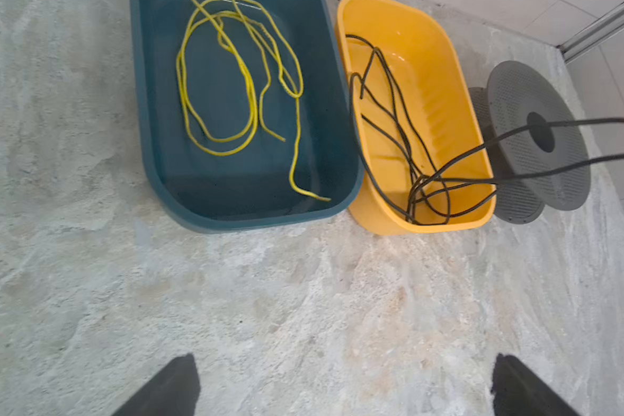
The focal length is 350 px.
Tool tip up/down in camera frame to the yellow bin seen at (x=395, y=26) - Up.
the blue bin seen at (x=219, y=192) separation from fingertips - 9.1 inches.
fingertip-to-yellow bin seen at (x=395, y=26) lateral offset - Right by 2.7 inches.
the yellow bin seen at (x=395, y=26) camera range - 17.3 inches.
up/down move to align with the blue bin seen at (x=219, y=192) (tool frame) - Down by 2.4 inches.
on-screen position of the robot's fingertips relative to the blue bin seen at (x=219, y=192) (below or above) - Below.
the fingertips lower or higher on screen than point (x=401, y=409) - Higher.
